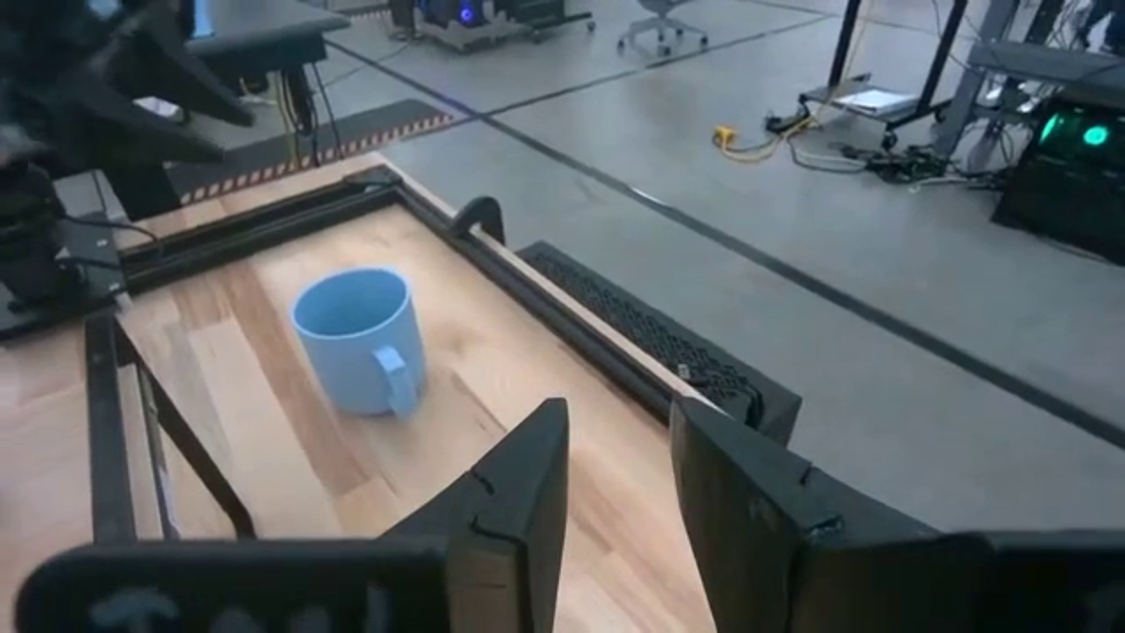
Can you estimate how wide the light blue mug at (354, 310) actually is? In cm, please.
7.9 cm.
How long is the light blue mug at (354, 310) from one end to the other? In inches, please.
4.5 in.
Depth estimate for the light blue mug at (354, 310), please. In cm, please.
45.5 cm.
